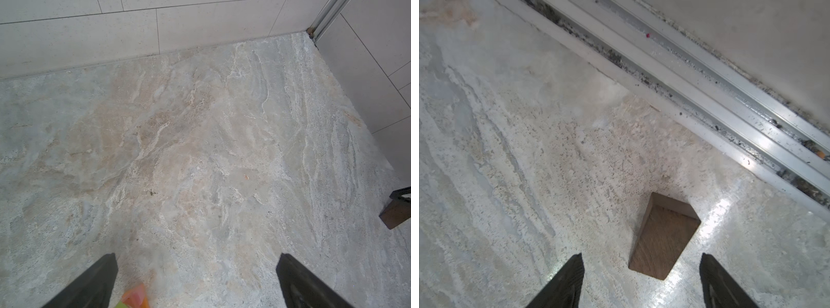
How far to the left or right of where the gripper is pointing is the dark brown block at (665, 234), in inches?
right by 0.7
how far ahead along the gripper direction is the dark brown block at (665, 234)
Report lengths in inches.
0.7
